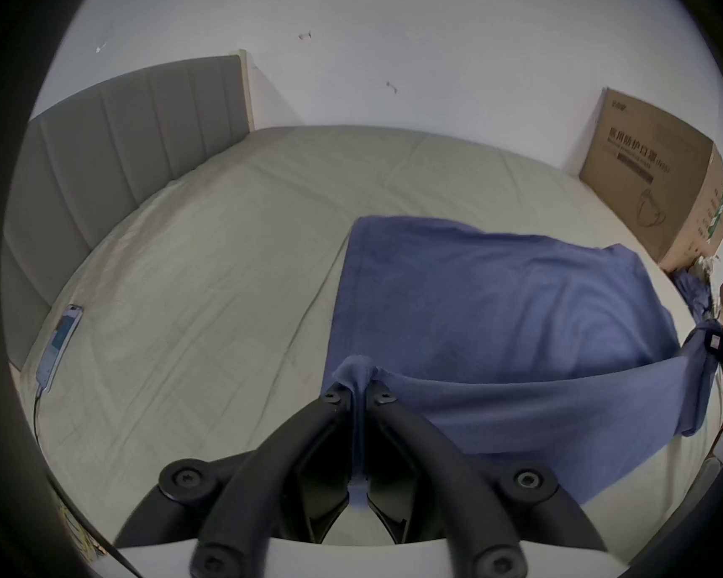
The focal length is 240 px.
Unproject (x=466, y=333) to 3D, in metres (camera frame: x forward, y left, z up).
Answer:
(0.208, -0.099, -0.042)

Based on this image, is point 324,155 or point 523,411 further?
point 324,155

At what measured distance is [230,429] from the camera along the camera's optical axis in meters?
0.144

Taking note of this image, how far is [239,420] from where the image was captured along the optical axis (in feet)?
0.492

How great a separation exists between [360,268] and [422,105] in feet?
2.737

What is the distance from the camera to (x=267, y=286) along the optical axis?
0.238 meters

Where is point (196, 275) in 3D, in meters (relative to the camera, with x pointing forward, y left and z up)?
(0.245, 0.201, 0.014)

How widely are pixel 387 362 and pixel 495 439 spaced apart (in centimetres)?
10.9

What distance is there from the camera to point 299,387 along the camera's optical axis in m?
0.172

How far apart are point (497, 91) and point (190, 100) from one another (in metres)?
1.052

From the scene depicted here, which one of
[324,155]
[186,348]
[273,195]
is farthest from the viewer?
[324,155]

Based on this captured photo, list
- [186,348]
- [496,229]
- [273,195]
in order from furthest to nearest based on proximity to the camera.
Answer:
[273,195] > [496,229] > [186,348]

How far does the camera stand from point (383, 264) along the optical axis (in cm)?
26.3

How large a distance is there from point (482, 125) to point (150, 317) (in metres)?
1.108

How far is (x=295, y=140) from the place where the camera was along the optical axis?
2.035 ft

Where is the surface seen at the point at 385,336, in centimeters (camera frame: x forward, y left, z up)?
(20.5, -2.1, -4.1)

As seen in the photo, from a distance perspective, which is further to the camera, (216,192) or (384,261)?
(216,192)

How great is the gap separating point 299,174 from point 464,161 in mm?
429

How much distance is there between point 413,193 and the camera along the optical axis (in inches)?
15.01

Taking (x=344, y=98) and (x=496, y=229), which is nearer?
(x=496, y=229)

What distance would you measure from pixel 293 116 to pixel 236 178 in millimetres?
590

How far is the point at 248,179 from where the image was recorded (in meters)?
0.422

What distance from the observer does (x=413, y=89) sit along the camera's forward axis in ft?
2.164
